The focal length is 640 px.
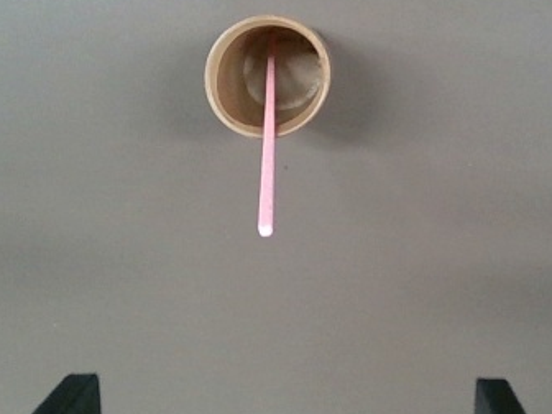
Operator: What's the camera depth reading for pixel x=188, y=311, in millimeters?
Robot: 600
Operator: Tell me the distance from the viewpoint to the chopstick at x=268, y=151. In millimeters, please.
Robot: 394
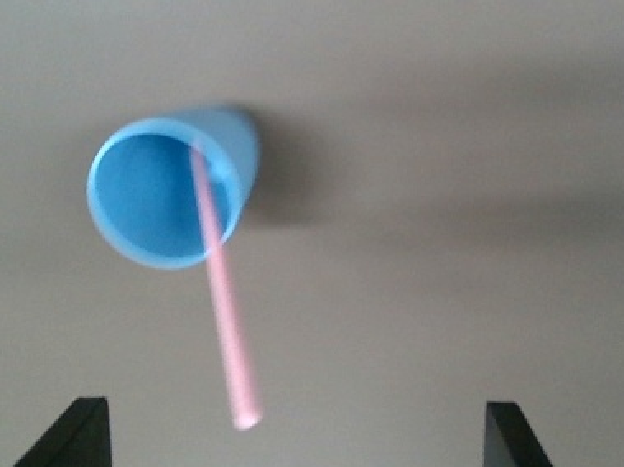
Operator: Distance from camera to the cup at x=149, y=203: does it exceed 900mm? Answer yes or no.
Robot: No.
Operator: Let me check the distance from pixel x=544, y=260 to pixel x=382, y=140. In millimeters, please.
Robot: 138
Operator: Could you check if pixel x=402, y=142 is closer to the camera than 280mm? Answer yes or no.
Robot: No.
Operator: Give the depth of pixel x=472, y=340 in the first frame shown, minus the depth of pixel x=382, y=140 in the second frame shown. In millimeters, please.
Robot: 164
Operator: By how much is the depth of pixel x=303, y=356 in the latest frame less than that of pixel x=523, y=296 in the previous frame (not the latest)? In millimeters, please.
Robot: 74
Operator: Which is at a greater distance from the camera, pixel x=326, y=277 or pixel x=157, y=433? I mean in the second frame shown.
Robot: pixel x=157, y=433
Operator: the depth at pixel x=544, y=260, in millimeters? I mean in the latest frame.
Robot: 428
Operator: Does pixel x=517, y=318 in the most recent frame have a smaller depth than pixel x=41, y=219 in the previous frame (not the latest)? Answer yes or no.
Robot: Yes.
